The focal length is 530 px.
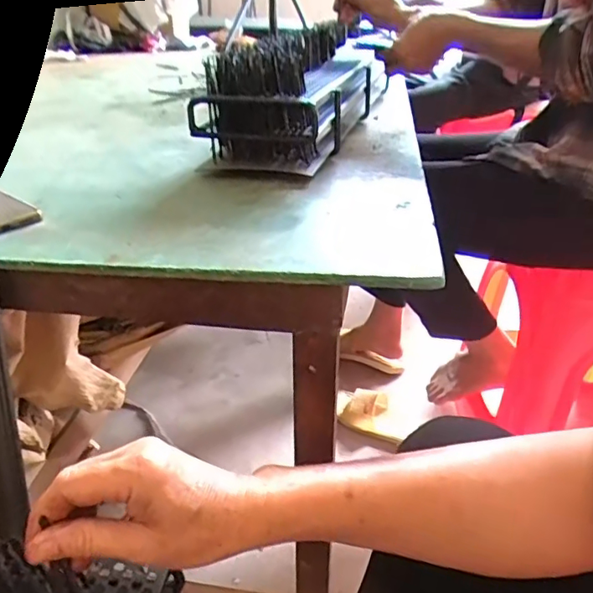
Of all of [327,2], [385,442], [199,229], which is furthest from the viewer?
[385,442]

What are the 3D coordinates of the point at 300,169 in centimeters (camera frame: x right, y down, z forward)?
(0.4, -14.8, 61.4)

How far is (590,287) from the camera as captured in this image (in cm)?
70.6

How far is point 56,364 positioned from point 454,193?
25.43 inches

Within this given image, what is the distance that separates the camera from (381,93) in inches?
43.20

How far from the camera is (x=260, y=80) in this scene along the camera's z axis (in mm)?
590

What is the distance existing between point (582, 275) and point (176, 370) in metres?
0.961

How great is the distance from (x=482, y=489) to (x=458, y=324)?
61.4 centimetres

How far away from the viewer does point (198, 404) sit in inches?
46.61

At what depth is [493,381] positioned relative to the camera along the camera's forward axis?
0.949 metres

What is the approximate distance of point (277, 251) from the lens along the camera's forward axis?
0.440 meters

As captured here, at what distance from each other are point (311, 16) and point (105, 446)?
3.125 ft

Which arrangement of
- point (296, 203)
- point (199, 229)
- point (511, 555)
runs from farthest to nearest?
point (296, 203) > point (199, 229) > point (511, 555)

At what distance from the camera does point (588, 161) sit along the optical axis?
0.618 meters

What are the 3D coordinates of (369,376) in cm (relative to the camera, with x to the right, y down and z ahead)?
(18.2, 19.9, 130.6)

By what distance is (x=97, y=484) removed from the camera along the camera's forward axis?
280 mm

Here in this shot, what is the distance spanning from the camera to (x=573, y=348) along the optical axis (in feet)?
2.538

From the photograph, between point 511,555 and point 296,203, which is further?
point 296,203

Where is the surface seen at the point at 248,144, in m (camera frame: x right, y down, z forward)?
(-0.057, -0.180, 0.623)

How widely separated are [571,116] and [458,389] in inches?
20.40

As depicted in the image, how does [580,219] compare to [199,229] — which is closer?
[199,229]

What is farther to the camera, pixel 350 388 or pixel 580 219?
pixel 350 388

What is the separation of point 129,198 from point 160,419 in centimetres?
69.0
